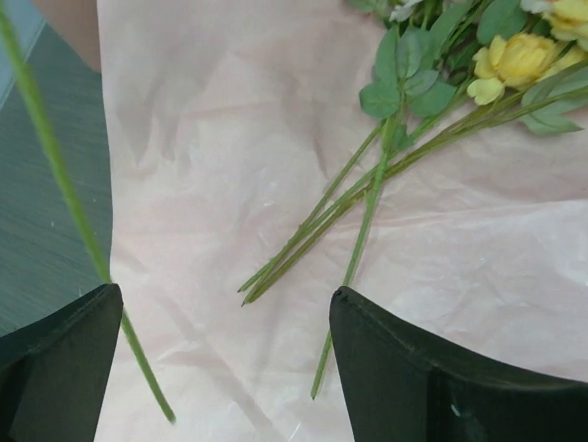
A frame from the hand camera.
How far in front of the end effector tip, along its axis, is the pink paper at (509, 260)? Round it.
0.13 metres
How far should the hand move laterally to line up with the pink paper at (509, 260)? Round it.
0.23 metres to the right
